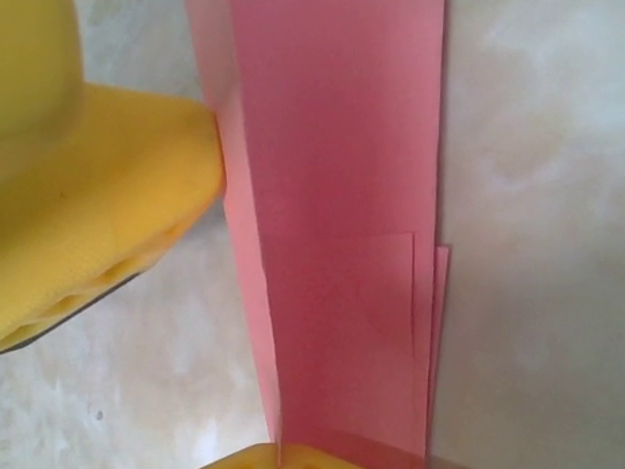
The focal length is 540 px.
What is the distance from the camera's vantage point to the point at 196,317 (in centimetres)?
14.3

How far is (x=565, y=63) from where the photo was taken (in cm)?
8.1

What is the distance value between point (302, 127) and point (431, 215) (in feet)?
0.095

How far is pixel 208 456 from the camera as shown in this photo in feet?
0.435

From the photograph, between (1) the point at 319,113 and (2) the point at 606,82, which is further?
(1) the point at 319,113

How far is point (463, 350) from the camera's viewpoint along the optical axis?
0.283ft

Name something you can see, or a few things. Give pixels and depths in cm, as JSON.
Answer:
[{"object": "paper plane", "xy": [333, 142], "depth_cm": 9.9}]

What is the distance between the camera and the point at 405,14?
0.317 ft

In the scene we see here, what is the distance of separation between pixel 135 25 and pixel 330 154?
0.129 meters

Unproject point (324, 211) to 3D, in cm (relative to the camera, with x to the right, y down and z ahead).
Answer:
(0.2, -0.4, 9.8)

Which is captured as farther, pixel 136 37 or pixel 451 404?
pixel 136 37

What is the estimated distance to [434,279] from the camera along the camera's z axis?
90 millimetres

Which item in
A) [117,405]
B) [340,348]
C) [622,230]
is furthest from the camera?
[117,405]

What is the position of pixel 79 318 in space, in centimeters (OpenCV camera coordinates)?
(-9.2, 3.3, 20.3)

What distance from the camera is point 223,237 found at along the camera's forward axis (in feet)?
0.454

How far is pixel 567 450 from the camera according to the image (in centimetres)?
7.3

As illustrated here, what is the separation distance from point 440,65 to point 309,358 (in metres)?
0.056
